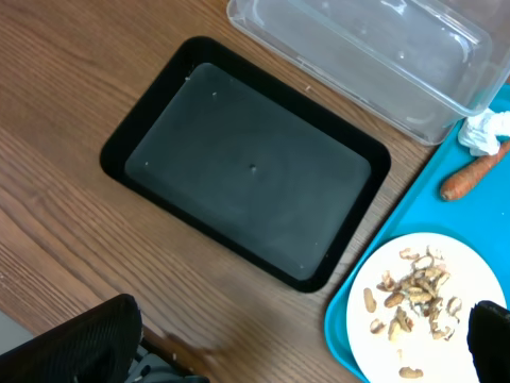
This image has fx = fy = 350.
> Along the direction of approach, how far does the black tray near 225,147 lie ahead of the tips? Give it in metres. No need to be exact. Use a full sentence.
For the fingertips to be even with the black tray near 225,147, the arm must advance 0.31m.
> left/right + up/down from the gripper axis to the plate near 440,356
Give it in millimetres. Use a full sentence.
To center the plate near 440,356 on the tool axis, the gripper moves 151mm right and 261mm down.
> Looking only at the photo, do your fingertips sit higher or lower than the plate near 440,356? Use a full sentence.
The fingertips are higher in the photo.
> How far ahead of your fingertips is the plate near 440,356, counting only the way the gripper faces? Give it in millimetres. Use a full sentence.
Along where the gripper points, the separation between its tips and the plate near 440,356 is 193mm.
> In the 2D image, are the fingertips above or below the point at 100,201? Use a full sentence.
In the 2D image, the fingertips are below the point at 100,201.
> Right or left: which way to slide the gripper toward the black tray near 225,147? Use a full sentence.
To bring the tool in line with the black tray near 225,147, nudge it left.
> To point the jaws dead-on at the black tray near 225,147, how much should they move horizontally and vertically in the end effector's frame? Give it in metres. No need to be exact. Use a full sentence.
In the tool frame, pointing the fingers straight at the black tray near 225,147 calls for a shift of 0.09m left and 0.06m down.
